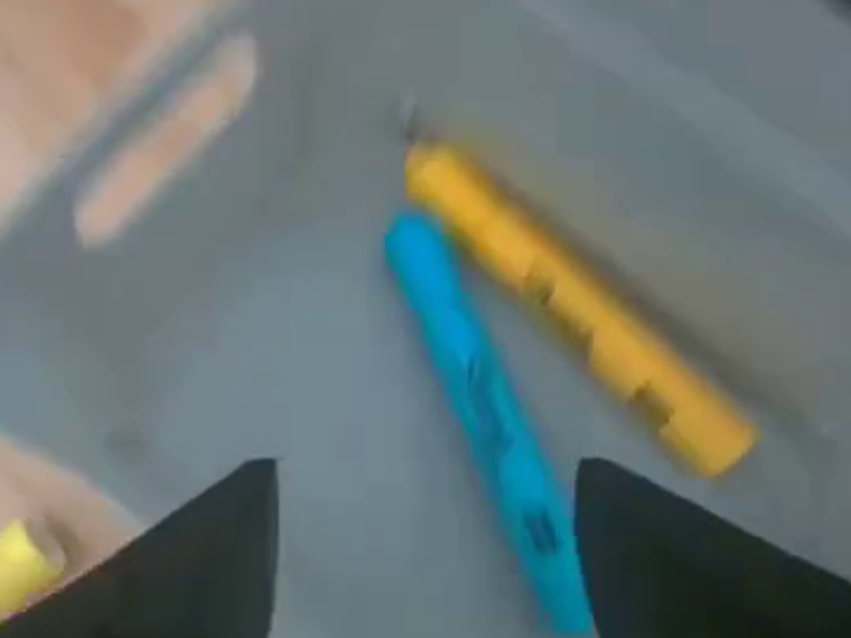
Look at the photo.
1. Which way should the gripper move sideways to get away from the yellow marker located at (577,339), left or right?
left
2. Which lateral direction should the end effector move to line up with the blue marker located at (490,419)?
right
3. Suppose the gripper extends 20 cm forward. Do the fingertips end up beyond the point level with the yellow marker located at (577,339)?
yep
